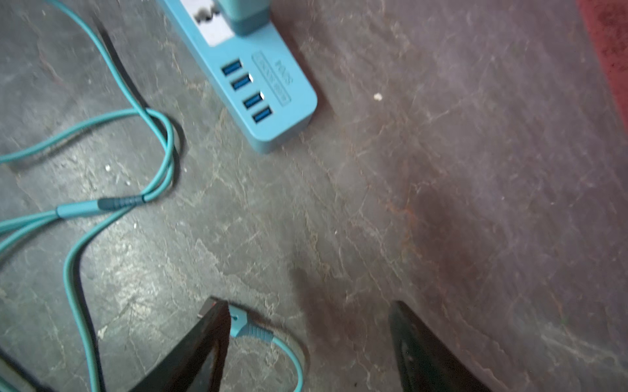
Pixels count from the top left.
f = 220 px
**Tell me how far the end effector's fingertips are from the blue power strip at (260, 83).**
The fingertips are 12.3 cm from the blue power strip at (260, 83).

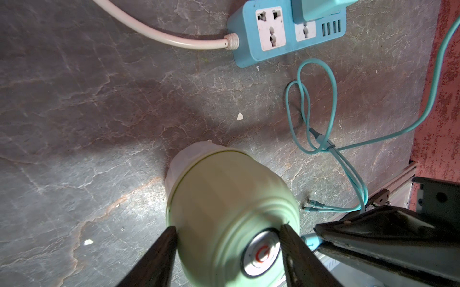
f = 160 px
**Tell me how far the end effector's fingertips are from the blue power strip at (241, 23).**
The fingertips are 16.6 cm from the blue power strip at (241, 23).

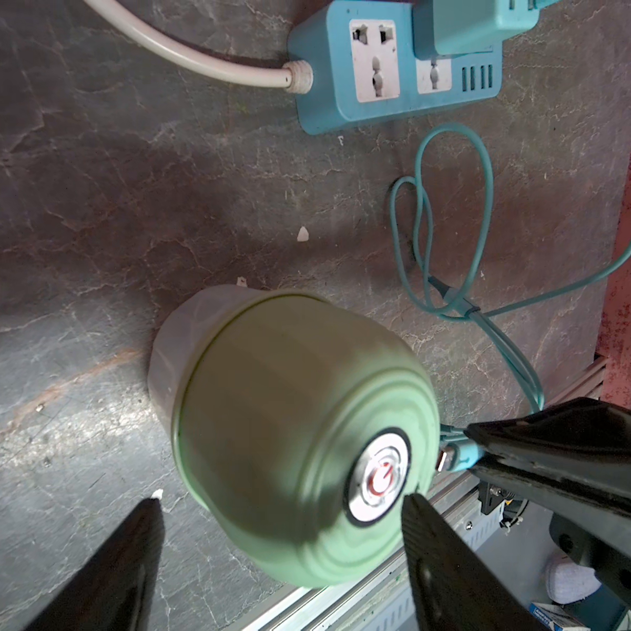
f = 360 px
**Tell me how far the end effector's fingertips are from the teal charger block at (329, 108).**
The fingertips are 17.0 cm from the teal charger block at (329, 108).

